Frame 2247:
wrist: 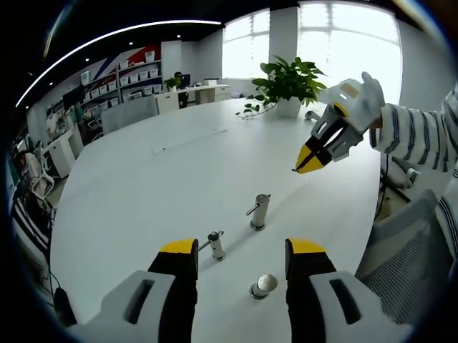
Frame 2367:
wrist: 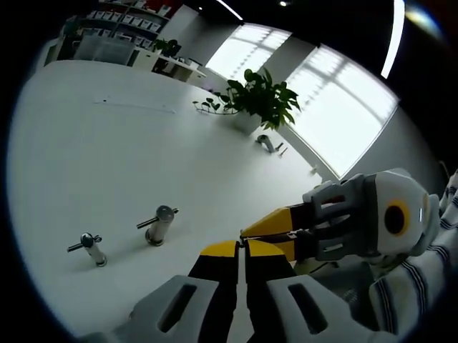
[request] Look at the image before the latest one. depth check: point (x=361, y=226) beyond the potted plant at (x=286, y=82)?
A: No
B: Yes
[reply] A
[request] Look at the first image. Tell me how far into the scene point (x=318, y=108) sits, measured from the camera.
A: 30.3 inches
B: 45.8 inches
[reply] B
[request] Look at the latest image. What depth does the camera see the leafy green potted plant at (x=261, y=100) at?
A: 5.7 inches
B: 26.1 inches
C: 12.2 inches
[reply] B
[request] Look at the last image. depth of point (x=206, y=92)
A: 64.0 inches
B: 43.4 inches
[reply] B
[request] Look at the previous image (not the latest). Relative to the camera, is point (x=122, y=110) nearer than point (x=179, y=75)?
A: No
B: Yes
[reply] B
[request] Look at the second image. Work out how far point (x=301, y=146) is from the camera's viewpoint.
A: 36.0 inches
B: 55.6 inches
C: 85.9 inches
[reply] C
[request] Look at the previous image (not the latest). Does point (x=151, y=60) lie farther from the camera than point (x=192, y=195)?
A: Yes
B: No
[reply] A
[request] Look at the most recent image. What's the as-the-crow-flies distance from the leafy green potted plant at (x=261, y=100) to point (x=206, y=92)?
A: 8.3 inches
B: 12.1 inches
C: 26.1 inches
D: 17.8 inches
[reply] C
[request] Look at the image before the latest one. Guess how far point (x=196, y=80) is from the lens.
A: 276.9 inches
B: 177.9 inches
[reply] B
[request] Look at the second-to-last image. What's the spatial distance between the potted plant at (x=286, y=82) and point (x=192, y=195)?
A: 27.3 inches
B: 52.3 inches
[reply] A
